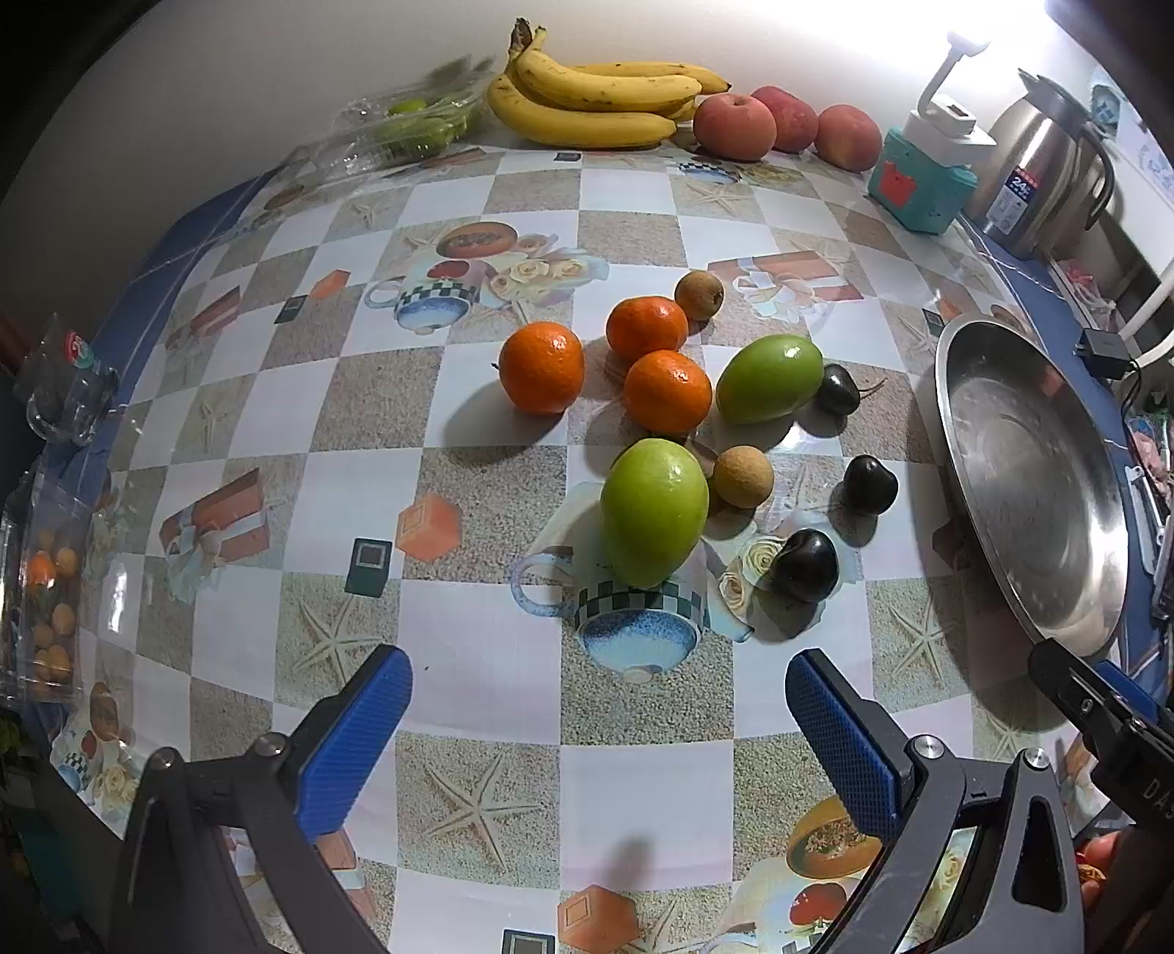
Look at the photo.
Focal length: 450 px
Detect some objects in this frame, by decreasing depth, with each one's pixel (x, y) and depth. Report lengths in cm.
- green jujube fruit: [772, 376], 17.6 cm
- green jujube fruit: [654, 499], 15.2 cm

